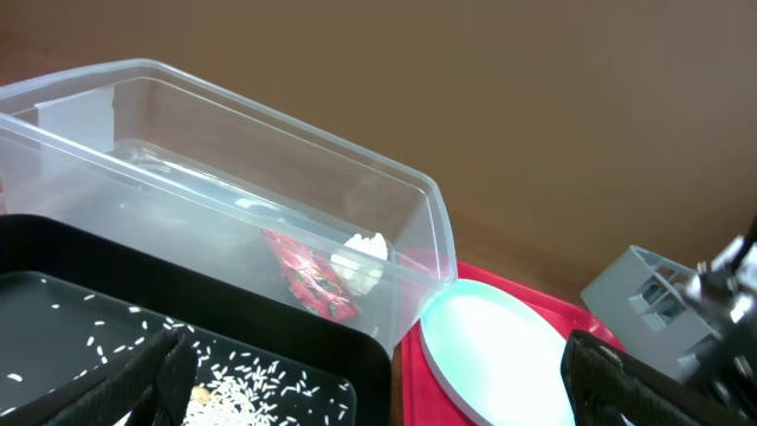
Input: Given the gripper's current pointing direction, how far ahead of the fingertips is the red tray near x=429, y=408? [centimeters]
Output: 12.9 centimeters.
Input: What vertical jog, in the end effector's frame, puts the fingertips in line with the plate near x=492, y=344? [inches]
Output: 8.4 inches down.
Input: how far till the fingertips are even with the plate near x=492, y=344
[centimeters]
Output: 21.5 centimeters.
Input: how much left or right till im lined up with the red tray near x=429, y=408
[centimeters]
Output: 3.9 centimeters to the right.
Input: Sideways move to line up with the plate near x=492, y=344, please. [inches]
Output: 4.4 inches to the right.
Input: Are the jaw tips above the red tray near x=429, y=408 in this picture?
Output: Yes.
